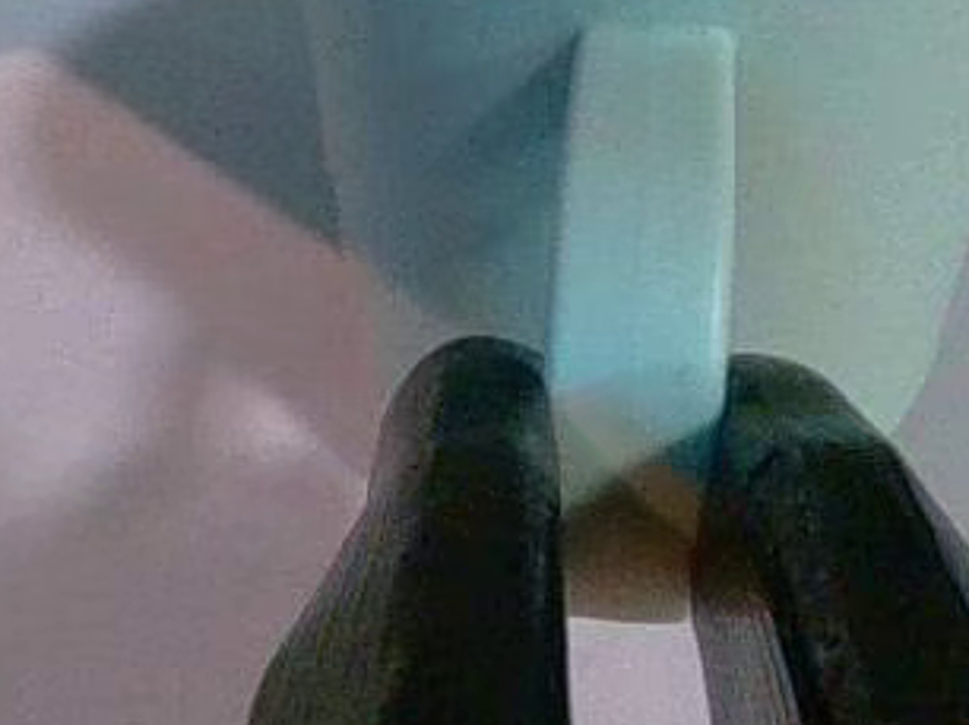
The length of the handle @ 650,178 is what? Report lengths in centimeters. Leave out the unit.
3.5
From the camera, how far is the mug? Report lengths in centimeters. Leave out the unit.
10.0
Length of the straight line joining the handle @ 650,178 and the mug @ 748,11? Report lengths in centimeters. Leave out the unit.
1.9
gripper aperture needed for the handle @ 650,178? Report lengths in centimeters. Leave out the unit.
1.2
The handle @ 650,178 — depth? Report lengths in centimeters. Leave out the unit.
9.1
